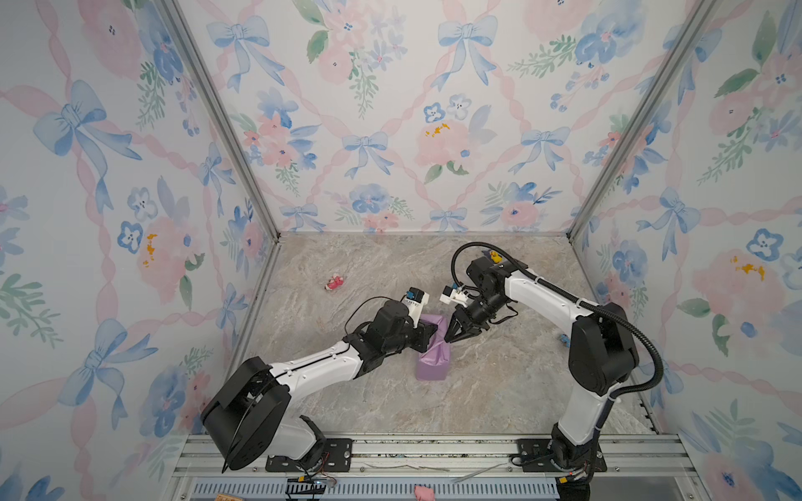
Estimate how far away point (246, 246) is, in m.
1.092
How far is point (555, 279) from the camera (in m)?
1.120
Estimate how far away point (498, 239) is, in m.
1.244
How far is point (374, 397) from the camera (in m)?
0.847
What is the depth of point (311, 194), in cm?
114.4
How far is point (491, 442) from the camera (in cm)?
79.0
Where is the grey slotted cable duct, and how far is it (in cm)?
(267, 489), 71.4 cm
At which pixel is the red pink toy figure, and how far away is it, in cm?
(335, 281), 106.2 cm
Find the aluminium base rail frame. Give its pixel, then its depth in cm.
(658, 457), 77.4 cm
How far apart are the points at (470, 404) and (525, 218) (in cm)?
75.7
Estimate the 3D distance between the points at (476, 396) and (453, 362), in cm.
10.9
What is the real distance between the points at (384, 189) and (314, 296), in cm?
45.2
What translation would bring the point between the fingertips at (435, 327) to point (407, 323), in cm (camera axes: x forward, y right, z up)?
-7.5, -7.6, 2.3
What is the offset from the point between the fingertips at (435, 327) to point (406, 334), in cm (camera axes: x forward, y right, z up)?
-10.9, -7.8, 0.4
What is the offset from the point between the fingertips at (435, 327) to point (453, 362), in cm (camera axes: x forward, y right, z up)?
7.8, 6.0, -11.9
